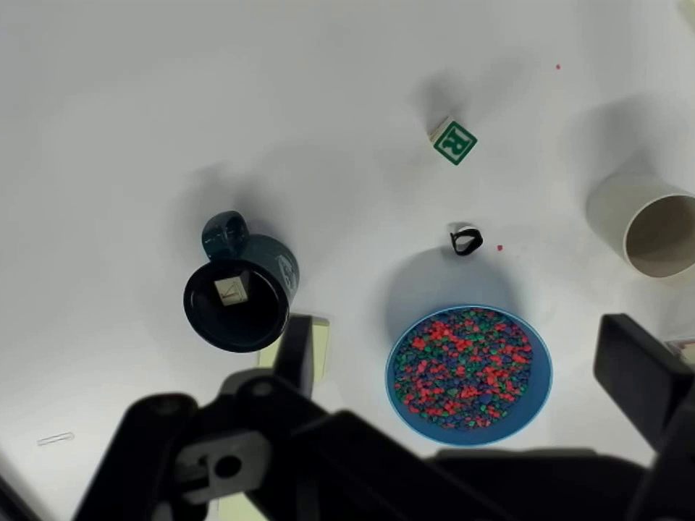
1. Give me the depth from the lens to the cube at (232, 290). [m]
roughly 0.574 metres
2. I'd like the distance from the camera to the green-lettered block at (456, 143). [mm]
roughly 486 millimetres
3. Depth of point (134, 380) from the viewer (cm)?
roughly 69.6 centimetres
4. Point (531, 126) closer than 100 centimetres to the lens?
yes
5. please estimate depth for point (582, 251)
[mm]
roughly 572 millimetres
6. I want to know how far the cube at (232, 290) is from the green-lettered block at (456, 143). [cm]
roughly 27.8 centimetres
